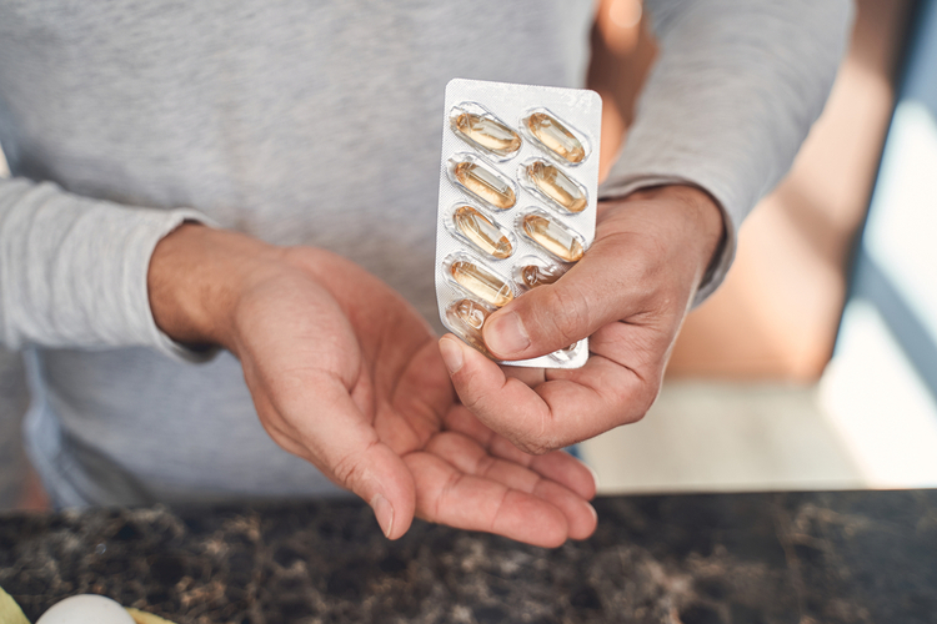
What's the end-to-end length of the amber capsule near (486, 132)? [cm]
approximately 2.6 cm
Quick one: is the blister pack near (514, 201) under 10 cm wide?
yes
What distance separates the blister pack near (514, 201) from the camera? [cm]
approximately 29.0 cm
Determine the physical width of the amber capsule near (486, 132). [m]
approximately 0.011 m
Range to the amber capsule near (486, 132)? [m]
approximately 0.279 m
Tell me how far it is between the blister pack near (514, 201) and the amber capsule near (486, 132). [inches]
approximately 1.1 in
